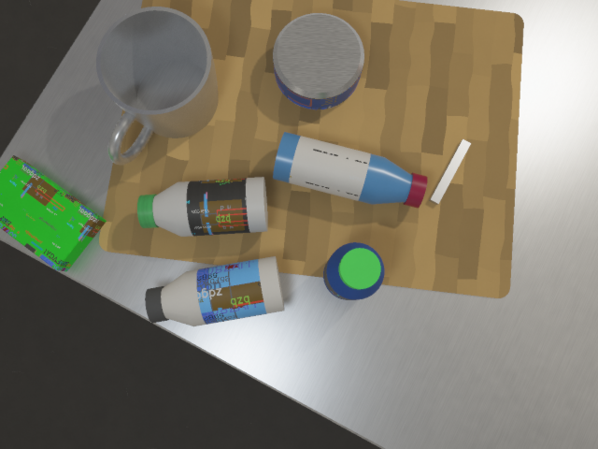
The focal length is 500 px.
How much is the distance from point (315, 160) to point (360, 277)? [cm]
~12.0 cm
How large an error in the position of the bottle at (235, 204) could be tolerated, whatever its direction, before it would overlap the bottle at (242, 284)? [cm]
~2.3 cm
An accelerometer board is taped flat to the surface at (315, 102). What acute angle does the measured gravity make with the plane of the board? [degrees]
~1°
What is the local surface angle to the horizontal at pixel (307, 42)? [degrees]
~0°
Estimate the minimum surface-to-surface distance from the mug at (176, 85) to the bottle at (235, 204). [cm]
~3.1 cm
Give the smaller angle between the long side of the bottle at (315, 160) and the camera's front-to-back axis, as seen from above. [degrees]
~75°
